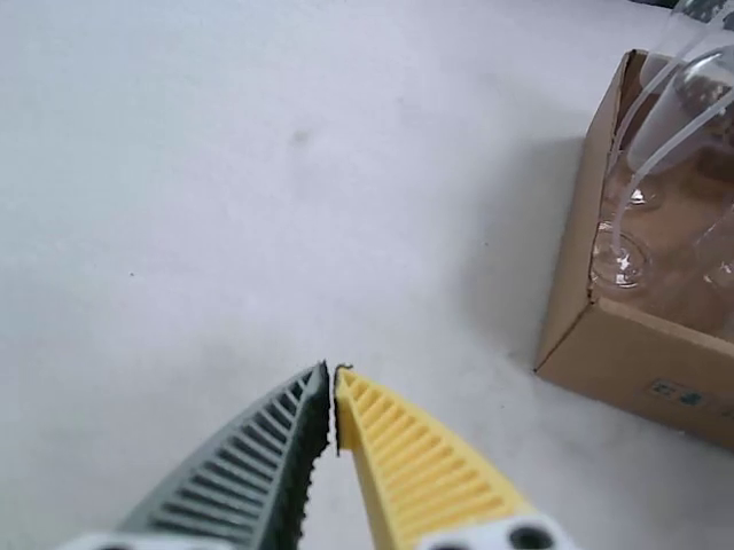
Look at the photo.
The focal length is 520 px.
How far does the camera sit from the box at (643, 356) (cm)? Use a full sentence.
From the lens, the box at (643, 356) is about 16.7 centimeters away.
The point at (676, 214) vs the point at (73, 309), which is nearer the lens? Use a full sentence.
Of the point at (676, 214) and the point at (73, 309), the lower depth value goes to the point at (73, 309).
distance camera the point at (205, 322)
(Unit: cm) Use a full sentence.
From the lens, the point at (205, 322) is about 20.0 centimeters away.
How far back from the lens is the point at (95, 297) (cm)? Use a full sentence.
From the lens, the point at (95, 297) is about 20.3 centimeters away.
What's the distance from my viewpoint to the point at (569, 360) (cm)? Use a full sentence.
Looking through the camera, the point at (569, 360) is about 18.3 centimeters away.
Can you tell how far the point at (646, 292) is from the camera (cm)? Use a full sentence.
The depth of the point at (646, 292) is 22.5 centimeters.
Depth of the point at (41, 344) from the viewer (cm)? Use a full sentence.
From the viewpoint of this photo, the point at (41, 344) is 19.0 centimeters away.
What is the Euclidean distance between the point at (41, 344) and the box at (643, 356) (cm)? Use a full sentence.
The actual distance between the point at (41, 344) and the box at (643, 356) is close to 20.9 centimeters.
